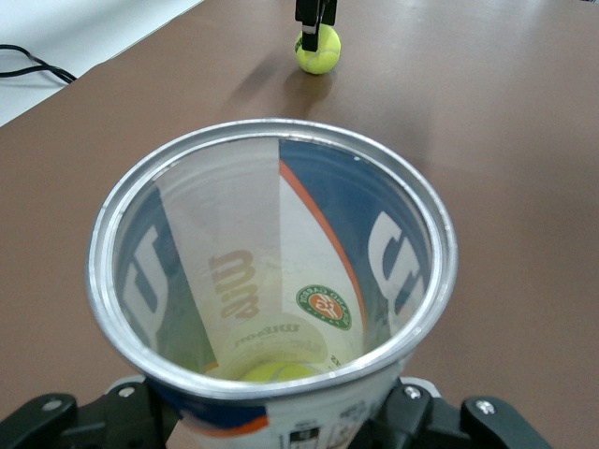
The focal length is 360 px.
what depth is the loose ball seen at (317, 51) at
50.1 centimetres
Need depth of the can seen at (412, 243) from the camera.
12.0 centimetres
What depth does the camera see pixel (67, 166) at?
38.2 centimetres
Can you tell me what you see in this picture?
A clear tennis ball can with a ball inside is held between black gripper fingers above a brown table, while another black gripper is at a yellow-green tennis ball farther back.
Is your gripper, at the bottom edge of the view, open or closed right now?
Closed around an object
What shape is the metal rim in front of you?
Round, like a ring
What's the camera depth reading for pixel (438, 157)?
42.6 centimetres
